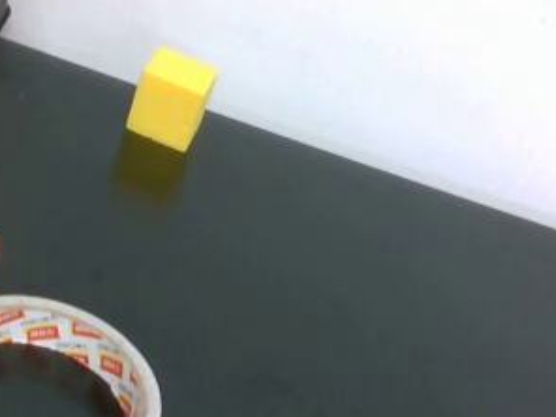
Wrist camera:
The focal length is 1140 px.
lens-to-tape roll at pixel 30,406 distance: 43 cm.
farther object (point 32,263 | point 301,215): Point 301,215.
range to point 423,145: 70 cm.
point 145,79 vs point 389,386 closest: Point 389,386.
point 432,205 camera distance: 67 cm.
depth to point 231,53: 68 cm.
